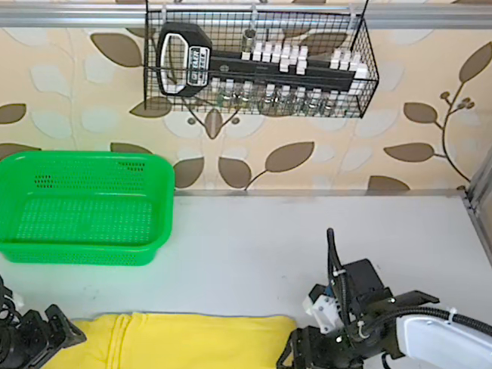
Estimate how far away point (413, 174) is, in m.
1.230
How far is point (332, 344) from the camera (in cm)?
80.9
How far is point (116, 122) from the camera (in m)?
1.121
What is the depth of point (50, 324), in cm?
77.4
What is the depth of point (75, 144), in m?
1.165
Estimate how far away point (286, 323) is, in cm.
100.0
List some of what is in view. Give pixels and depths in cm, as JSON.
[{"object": "green plastic basket", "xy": [40, 206], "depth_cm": 120.5}]
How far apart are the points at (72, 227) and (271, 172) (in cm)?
45.0
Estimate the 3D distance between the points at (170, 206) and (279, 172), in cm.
28.8
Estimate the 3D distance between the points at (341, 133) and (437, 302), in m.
0.560
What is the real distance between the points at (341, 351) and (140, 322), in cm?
35.4
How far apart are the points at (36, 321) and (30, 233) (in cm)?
43.8
